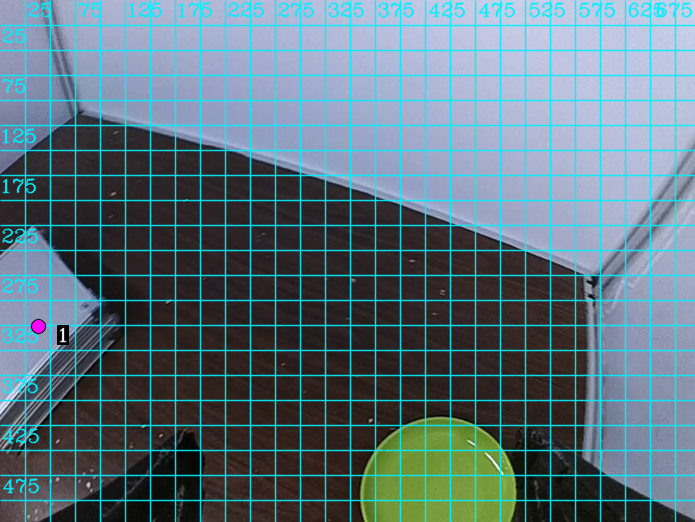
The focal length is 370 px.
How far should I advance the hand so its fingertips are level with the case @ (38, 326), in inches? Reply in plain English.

For the fingertips to be even with the case @ (38, 326), the arm must advance 6.6 inches.

